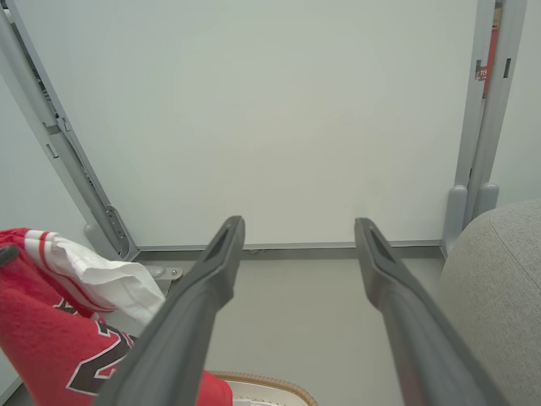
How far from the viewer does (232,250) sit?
0.10 metres

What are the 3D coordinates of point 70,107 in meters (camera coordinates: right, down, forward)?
(-0.509, -0.243, 0.725)

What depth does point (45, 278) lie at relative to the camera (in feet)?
0.78

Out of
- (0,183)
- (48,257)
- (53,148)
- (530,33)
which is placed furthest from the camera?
(53,148)

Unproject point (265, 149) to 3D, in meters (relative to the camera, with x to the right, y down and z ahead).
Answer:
(-0.012, -0.129, 0.671)

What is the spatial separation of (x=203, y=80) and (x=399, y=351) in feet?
2.15

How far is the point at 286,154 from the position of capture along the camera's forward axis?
0.67m

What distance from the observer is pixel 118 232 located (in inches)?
35.32

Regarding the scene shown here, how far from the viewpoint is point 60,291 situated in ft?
0.79

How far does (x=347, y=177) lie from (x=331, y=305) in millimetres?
319

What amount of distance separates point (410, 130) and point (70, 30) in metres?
0.78

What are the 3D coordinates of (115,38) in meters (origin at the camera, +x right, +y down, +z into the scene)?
(-0.335, -0.357, 0.609)

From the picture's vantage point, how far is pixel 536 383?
0.22m

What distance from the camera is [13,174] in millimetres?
593

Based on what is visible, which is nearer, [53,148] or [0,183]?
[0,183]

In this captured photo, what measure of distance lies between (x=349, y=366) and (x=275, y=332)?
178mm

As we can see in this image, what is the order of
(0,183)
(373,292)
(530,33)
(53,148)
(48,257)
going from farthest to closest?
(53,148) → (0,183) → (530,33) → (48,257) → (373,292)

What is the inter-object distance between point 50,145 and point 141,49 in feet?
1.02

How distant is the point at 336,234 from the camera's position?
2.448ft

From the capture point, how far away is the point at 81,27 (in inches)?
24.08

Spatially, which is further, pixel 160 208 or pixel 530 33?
pixel 160 208

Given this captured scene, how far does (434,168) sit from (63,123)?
2.997 feet

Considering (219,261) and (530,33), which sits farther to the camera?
(530,33)
